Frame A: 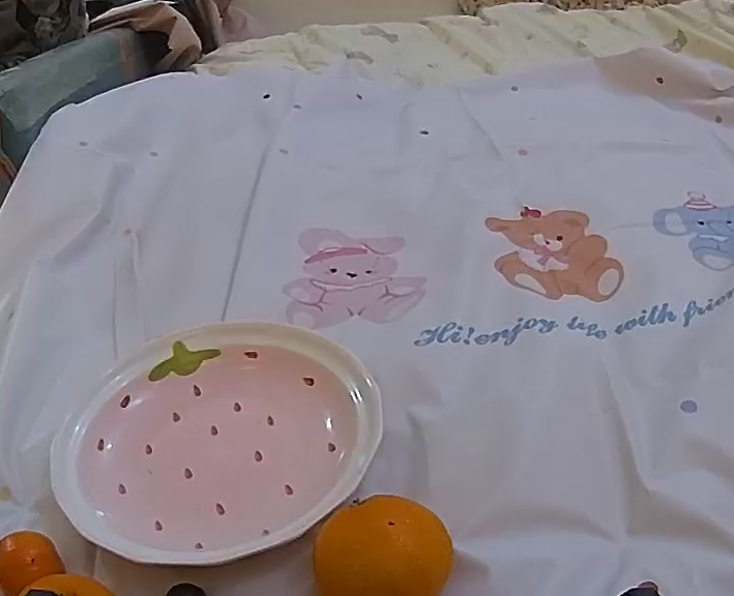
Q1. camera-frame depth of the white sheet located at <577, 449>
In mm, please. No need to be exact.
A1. 330 millimetres.

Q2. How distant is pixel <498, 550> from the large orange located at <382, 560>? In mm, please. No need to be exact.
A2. 66 millimetres.

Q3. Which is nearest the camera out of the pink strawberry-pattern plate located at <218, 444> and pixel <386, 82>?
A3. The pink strawberry-pattern plate located at <218, 444>.

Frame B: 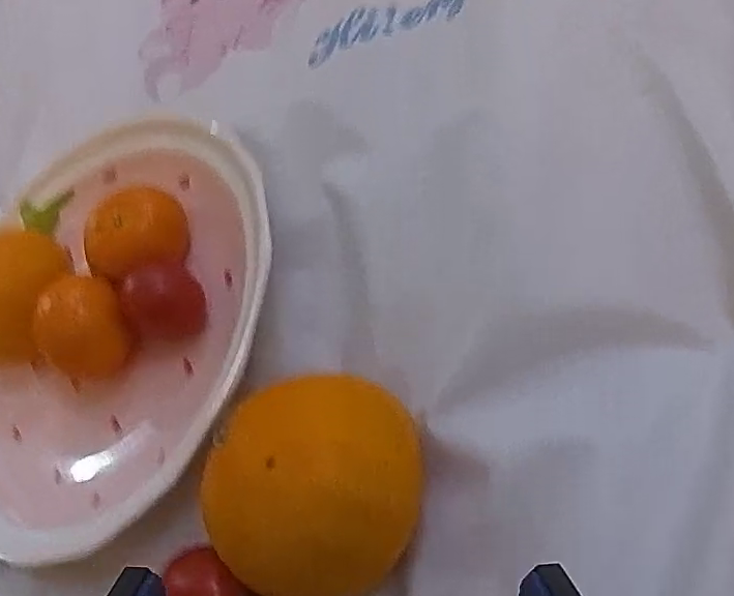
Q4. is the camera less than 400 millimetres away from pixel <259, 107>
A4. Yes.

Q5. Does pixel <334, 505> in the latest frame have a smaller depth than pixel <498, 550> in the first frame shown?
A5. Yes.

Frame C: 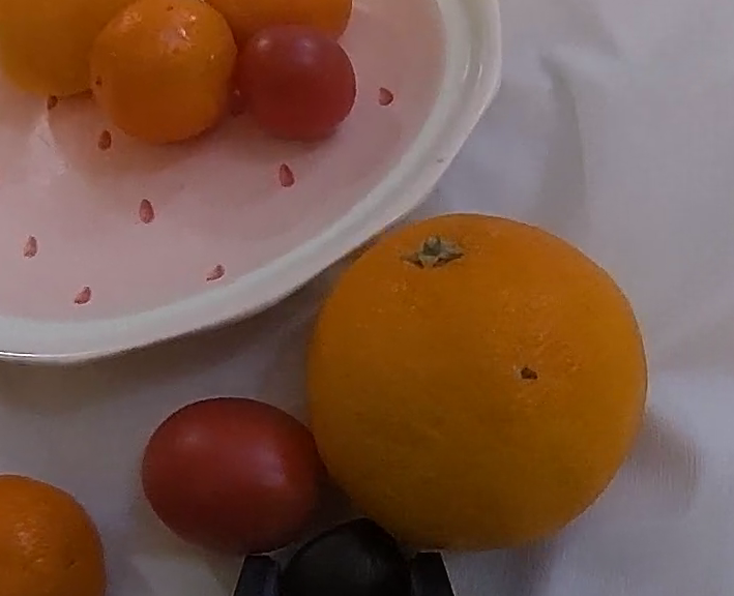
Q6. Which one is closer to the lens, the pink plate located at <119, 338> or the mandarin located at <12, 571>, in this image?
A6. The mandarin.

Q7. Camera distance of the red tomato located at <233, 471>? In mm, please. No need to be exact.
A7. 112 millimetres.

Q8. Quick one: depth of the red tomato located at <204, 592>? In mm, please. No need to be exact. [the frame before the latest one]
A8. 165 millimetres.

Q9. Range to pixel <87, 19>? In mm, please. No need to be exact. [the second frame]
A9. 368 millimetres.

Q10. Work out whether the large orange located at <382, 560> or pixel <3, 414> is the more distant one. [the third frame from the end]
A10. Pixel <3, 414>.

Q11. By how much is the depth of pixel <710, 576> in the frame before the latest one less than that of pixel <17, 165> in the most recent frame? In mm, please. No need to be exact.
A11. 63 millimetres.

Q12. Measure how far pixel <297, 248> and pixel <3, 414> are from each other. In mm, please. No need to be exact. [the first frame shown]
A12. 282 millimetres.

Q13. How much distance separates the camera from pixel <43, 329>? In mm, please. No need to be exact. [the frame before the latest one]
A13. 225 millimetres.

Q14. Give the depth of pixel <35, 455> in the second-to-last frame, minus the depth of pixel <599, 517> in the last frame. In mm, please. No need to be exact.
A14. 130 millimetres.

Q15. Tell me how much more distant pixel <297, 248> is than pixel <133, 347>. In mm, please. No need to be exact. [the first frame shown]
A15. 98 millimetres.

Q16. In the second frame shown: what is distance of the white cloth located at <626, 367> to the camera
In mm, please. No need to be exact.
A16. 158 millimetres.

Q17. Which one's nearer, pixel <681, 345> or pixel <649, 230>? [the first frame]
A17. Pixel <681, 345>.

